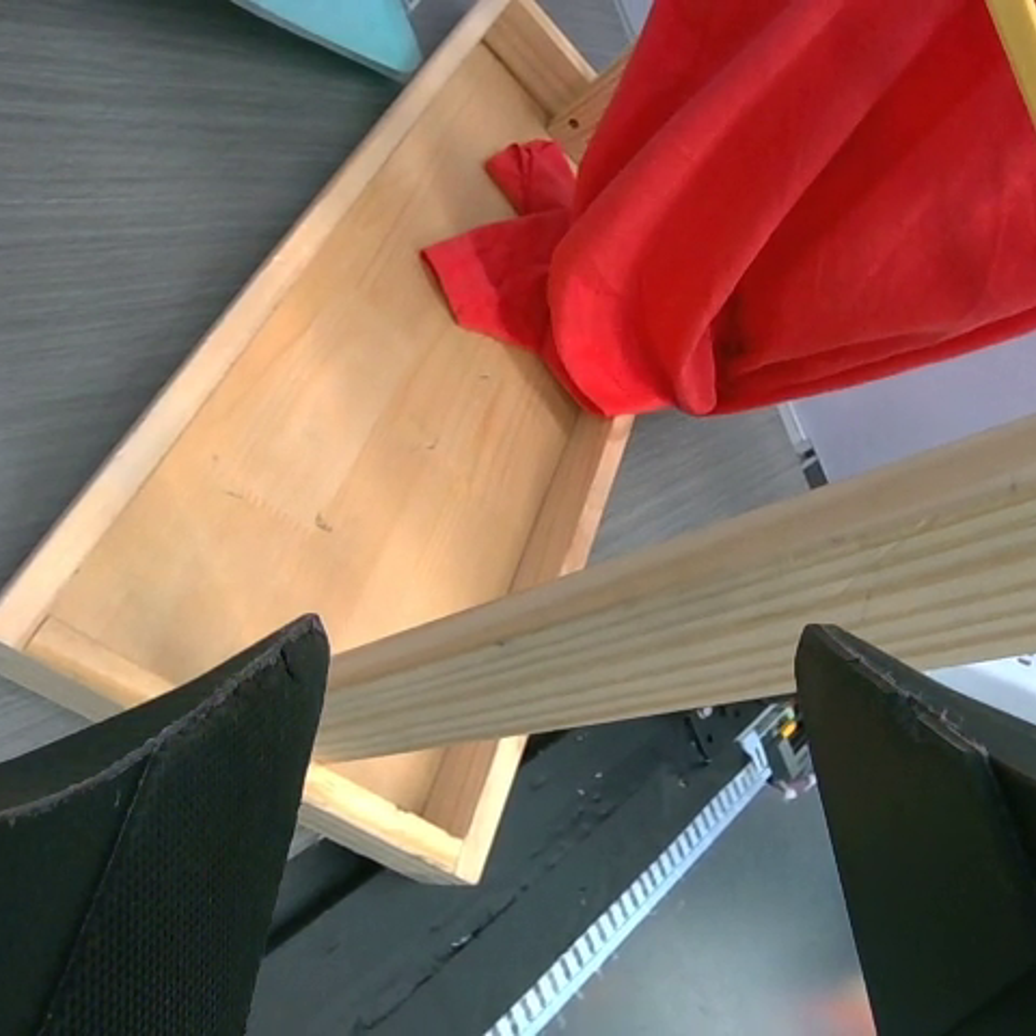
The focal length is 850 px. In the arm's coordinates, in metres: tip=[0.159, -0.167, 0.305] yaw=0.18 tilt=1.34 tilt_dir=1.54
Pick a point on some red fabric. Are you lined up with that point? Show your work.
Red fabric: at (814, 206)
Spot straight below the gripper: (106, 759)
Error right in the picture ≈ 0.235 m
Error up in the picture ≈ 0.287 m
Picture right, in the arm's axes = (cos(yaw), sin(yaw)) = (cos(0.18), sin(0.18)) = (0.984, 0.179)
Picture up, in the arm's axes = (-sin(yaw), cos(yaw)) = (-0.179, 0.984)
Move = error right · picture right + error up · picture up = 0.235 · (0.984, 0.179) + 0.287 · (-0.179, 0.984) = (0.180, 0.324) m
Goal = tip + move = (0.159, -0.167) + (0.180, 0.324) = (0.339, 0.157) m
Length of the move = √(0.180² + 0.324²) = 0.371 m
Lined up (within 0.02 m)? 0.371 ≥ 0.02, so no
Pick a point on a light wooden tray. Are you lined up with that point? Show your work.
Light wooden tray: at (355, 462)
Spot straight below the gripper: (106, 759)
Error right in the picture ≈ 0.095 m
Error up in the picture ≈ 0.167 m
Picture right, in the arm's axes = (cos(yaw), sin(yaw)) = (cos(0.18), sin(0.18)) = (0.984, 0.179)
Picture up, in the arm's axes = (-sin(yaw), cos(yaw)) = (-0.179, 0.984)
Move = error right · picture right + error up · picture up = 0.095 · (0.984, 0.179) + 0.167 · (-0.179, 0.984) = (0.064, 0.181) m
Goal = tip + move = (0.159, -0.167) + (0.064, 0.181) = (0.223, 0.014) m
Length of the move = √(0.064² + 0.181²) = 0.192 m
Lined up (within 0.02 m)? 0.192 ≥ 0.02, so no
